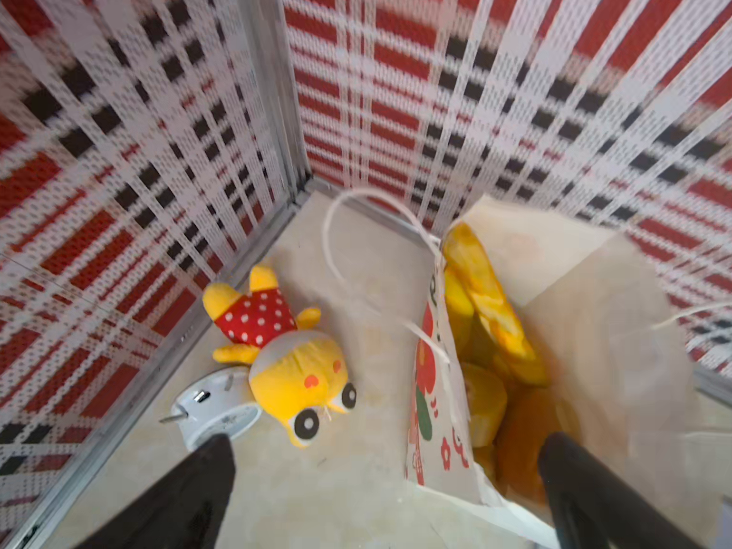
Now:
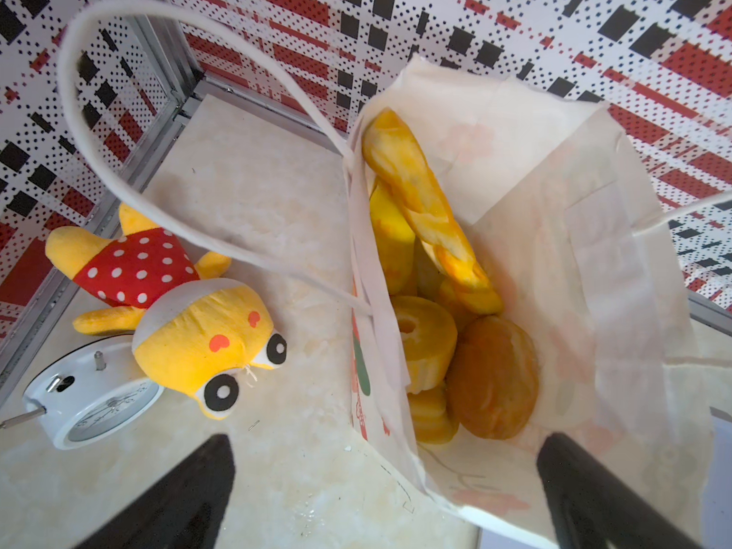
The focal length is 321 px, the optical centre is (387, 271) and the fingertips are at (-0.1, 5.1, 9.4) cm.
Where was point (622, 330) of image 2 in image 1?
[648, 405]
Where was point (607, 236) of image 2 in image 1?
[632, 326]
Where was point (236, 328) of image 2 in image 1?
[324, 372]
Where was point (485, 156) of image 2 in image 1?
[534, 256]
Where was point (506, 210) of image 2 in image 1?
[551, 298]
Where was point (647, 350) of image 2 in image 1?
[667, 422]
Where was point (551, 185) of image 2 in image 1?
[588, 282]
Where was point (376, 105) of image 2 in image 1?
[454, 220]
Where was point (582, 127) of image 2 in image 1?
[609, 243]
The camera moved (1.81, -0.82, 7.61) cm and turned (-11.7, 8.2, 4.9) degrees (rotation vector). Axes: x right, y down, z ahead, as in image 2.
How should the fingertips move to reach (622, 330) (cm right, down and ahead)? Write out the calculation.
In image 1: (648, 405)
Lens distortion: small
Without the rotation = (648, 405) rotated by (11.7, -8.2, -4.9) degrees = (575, 307)
Parallax in x = 575 - 622 = -47 px
Pixels from centre = 575 - 387 = 188 px
Depth = (focal length * move right - pixels from centre * move ahead) / parallax = (321 * 1.81 - 188 * 7.61) / (-47) = (581.01 - 1430.68) / (-47) = -849.67 / (-47) = 18.1 cm
Right of the camera ≈ 13.3 cm
Down from the camera ≈ 3.1 cm
Offset = (right, down, depth) - fingertips = (13.3, 3.1, 18.1) - (-0.1, 5.1, 9.4) = (13.4, -2.0, 8.7) cm
Between the fingers? no
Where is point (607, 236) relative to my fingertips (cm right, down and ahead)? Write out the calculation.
In image 1: (632, 326)
Lens distortion: small
Without the rotation = (632, 326) rotated by (11.7, -8.2, -4.9) degrees = (565, 241)
Parallax in x = 565 - 607 = -42 px
Pixels from centre = 565 - 387 = 178 px
Depth = (focal length * move right - pixels from centre * move ahead) / parallax = (321 * 1.81 - 178 * 7.61) / (-42) = (581.01 - 1354.58) / (-42) = -773.57 / (-42) = 18.4 cm
Right of the camera = (x - centre x) * depth / focal length = (607 - 387) * 18.4 / 321 = 12.6 cm
Down from the camera = (y - centre y) * depth / focal length = (236 - 271) * 18.4 / 321 = -2.0 cm
Offset = (right, down, depth) - fingertips = (12.6, -2.0, 18.4) - (-0.1, 5.1, 9.4) = (12.7, -7.1, 9.0) cm
Between the fingers? no
